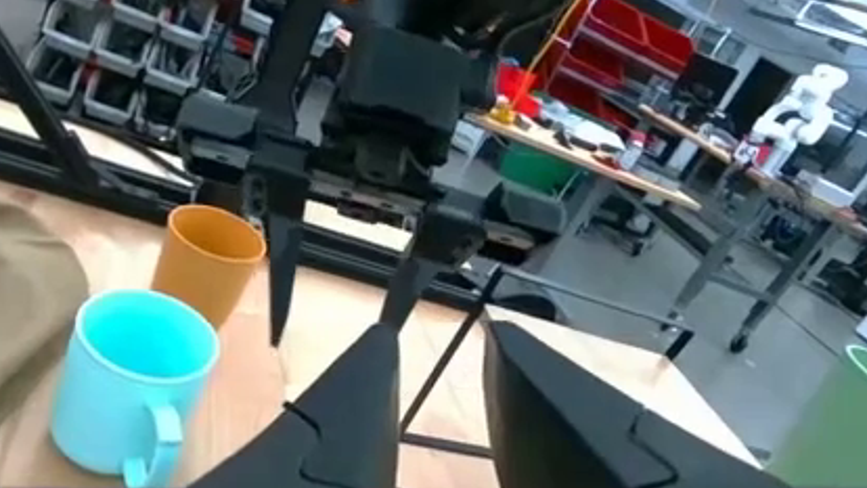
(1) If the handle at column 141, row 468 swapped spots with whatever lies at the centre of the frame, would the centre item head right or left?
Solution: left
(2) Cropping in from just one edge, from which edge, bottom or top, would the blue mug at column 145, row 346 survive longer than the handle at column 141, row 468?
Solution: bottom
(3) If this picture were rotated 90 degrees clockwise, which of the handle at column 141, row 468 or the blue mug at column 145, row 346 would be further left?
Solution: the handle
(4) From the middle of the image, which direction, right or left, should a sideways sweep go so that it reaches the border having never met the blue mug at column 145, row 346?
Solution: right
